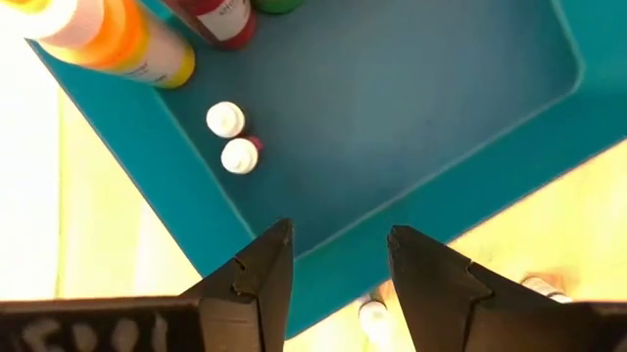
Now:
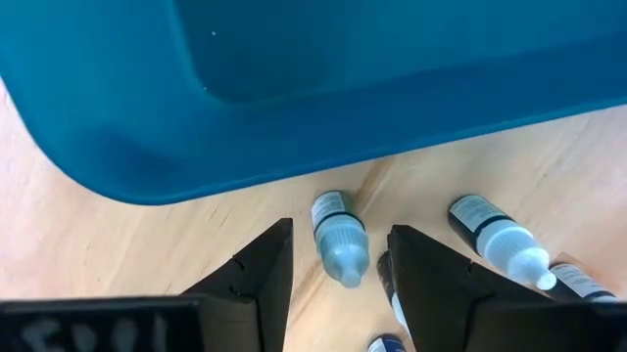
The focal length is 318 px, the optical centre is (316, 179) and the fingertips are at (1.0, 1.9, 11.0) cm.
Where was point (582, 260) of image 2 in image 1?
[546, 272]
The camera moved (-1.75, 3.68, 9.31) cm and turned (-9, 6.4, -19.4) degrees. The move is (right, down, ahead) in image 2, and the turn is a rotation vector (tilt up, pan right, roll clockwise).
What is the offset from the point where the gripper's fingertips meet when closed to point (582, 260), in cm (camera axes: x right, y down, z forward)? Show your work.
Same point in image 1: (546, 272)
Lens distortion: small
Corrected for the turn = (546, 272) rotated by (9, -6.4, 19.4) degrees = (457, 274)
Parallax in x = 457 - 582 = -125 px
Pixels from centre = 457 - 316 = 141 px
Depth = (focal length * move right - pixels from centre * move ahead) / parallax = (318 * (-1.75) - 141 * 9.31) / (-125) = (-556.5 - 1312.71) / (-125) = -1869.21 / (-125) = 15.0 cm
Right of the camera: about 12.7 cm
Down from the camera: about 3.9 cm
Offset = (right, down, depth) - fingertips = (12.7, 3.9, 15.0) - (1.0, 1.9, 11.0) = (11.7, 2.0, 4.0) cm
Is that point where the fingertips would close? no
